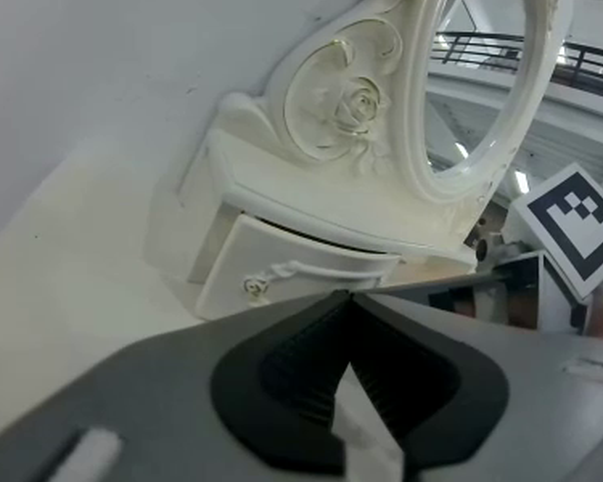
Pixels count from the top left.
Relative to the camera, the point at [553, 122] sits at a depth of 150.2 centimetres.
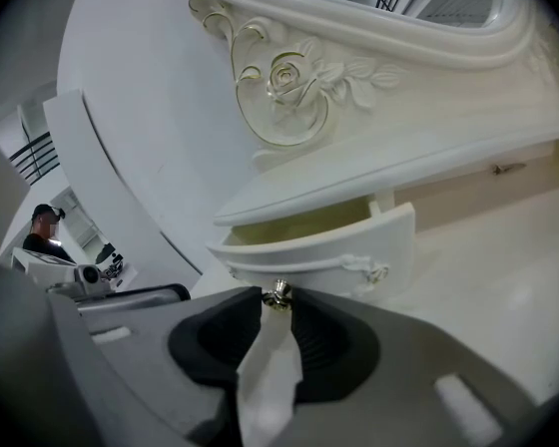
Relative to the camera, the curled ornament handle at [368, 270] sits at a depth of 8.7 centimetres.
